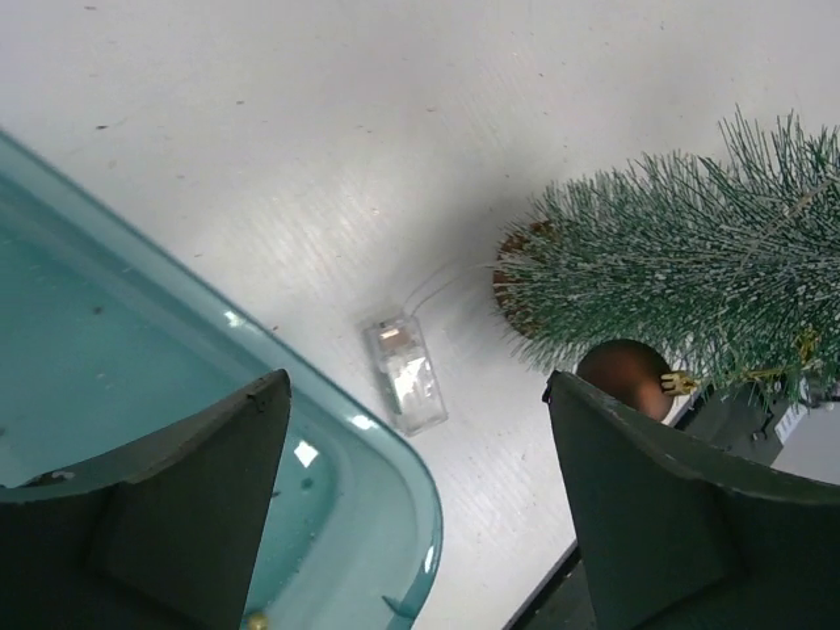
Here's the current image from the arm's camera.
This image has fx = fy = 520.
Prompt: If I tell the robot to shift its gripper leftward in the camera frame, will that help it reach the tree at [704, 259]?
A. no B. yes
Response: A.

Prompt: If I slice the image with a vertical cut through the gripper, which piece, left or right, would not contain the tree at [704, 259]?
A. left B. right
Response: A.

